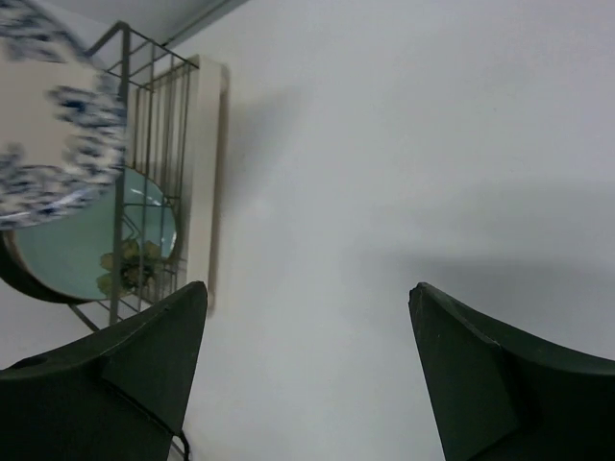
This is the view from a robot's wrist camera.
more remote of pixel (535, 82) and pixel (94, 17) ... pixel (94, 17)
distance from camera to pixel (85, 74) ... 0.265m
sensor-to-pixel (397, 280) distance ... 0.329m
